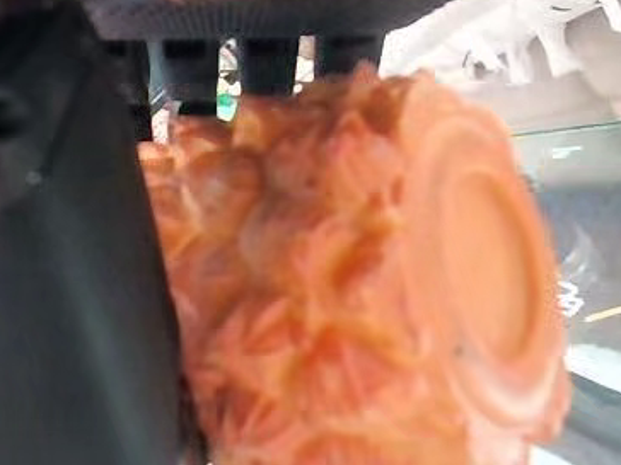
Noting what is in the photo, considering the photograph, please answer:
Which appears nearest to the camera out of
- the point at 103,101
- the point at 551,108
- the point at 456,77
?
the point at 103,101

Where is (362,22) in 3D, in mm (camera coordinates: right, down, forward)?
(7, -30, 74)

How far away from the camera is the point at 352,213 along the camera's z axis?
0.08m

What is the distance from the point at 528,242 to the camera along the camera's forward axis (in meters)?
0.10

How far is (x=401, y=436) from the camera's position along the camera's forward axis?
7.9cm

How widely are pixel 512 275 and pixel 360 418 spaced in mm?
35

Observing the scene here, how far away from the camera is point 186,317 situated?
7.7cm

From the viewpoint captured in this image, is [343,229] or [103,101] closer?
[103,101]

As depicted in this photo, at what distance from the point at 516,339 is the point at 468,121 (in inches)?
1.39

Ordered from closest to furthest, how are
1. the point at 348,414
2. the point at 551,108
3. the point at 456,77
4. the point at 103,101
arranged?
the point at 103,101
the point at 348,414
the point at 551,108
the point at 456,77

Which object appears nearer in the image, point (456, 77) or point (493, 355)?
point (493, 355)

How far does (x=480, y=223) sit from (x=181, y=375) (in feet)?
0.17

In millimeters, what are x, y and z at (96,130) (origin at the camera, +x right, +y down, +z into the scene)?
(-25, -12, 56)

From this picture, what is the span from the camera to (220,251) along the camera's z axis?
0.08 meters

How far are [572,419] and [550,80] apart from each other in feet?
1.23

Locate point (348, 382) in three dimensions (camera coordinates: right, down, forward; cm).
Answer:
(0.5, 2.1, 7.6)

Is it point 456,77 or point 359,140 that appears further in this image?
point 456,77

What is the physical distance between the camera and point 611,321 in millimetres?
315

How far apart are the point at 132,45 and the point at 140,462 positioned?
0.07 meters

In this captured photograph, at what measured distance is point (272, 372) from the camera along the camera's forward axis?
75mm

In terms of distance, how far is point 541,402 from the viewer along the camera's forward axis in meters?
0.09

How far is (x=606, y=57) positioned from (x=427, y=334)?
1.703 feet

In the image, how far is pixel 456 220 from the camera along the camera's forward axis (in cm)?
8.6
